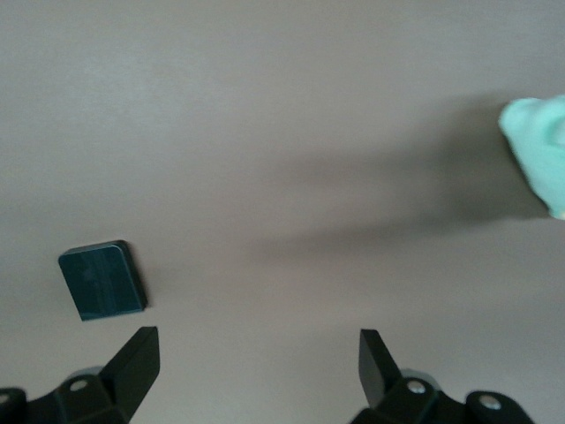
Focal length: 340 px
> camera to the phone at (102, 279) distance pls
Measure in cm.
37.0 cm
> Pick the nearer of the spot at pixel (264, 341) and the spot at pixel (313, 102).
the spot at pixel (313, 102)
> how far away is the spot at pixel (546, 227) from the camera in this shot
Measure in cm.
37.5 cm
